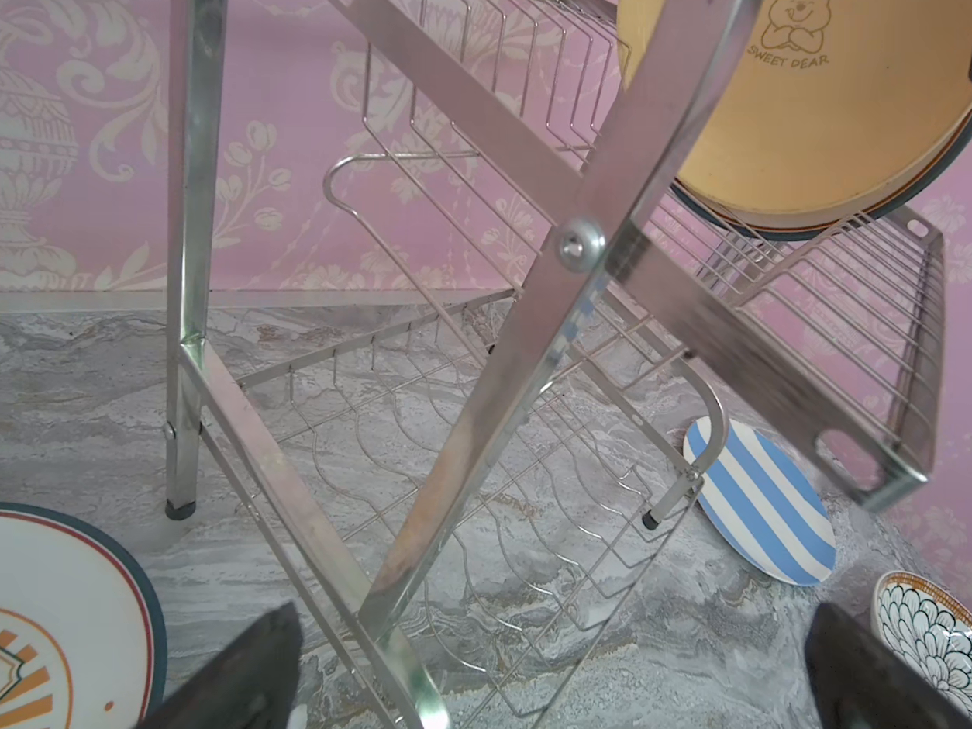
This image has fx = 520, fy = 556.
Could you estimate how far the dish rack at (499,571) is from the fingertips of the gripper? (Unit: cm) 33.5 centimeters in a straight line.
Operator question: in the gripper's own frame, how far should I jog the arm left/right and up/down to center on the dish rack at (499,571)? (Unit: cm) It's 4.1 centimeters to the left and 24.7 centimeters down in the gripper's frame.
